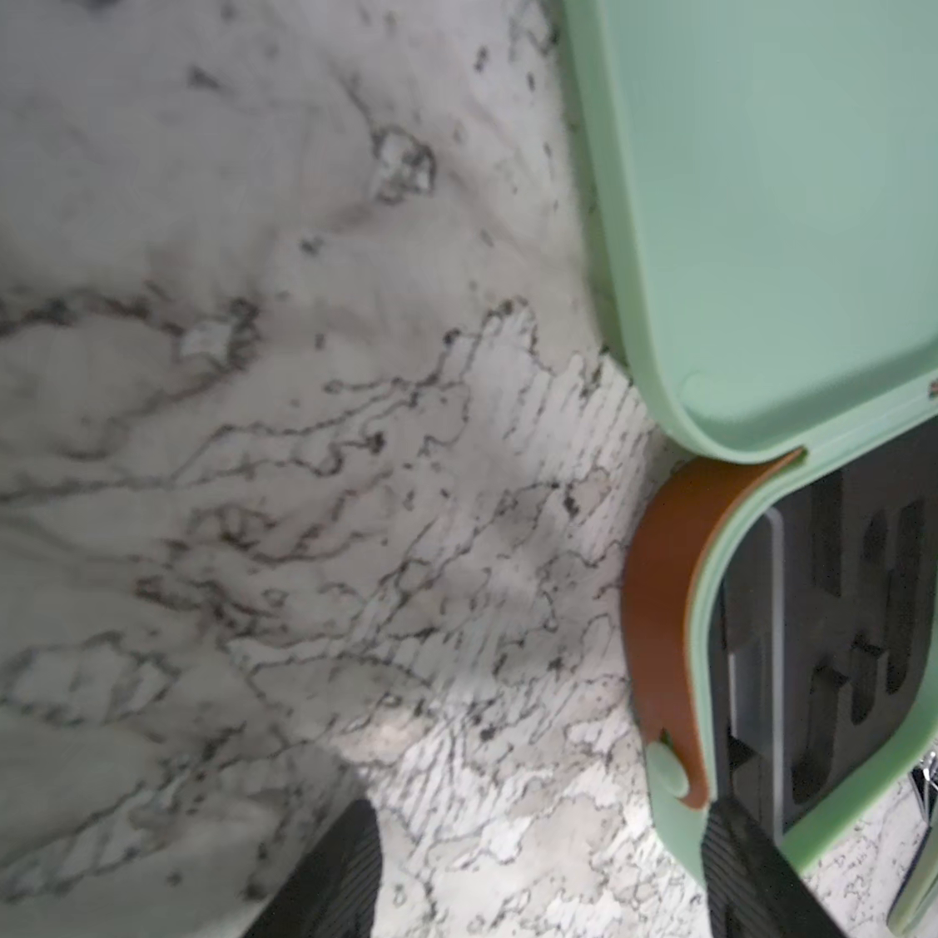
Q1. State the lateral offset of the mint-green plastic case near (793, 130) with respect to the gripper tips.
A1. Right 4.4 centimetres

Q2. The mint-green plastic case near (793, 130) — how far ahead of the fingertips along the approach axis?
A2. 4.8 centimetres

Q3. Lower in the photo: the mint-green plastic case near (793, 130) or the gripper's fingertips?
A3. The gripper's fingertips

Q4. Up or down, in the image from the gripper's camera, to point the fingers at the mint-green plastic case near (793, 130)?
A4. Up

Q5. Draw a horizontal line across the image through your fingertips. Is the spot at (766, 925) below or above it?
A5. Below

